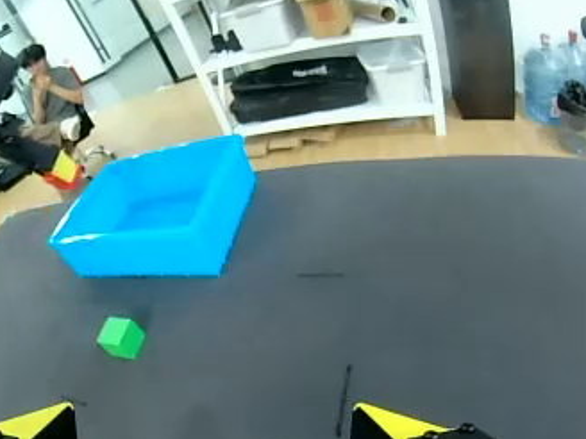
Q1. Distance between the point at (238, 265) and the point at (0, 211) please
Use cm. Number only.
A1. 364.1

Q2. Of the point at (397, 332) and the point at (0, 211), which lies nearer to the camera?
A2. point at (397, 332)

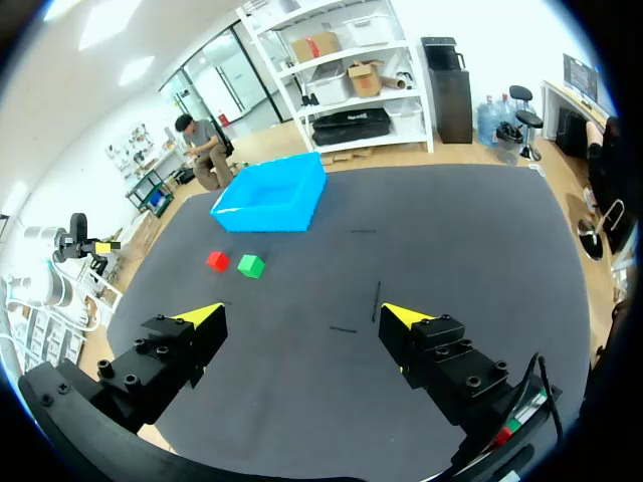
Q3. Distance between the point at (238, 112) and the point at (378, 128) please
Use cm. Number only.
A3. 307.1

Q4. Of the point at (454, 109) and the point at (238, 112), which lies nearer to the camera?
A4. point at (454, 109)

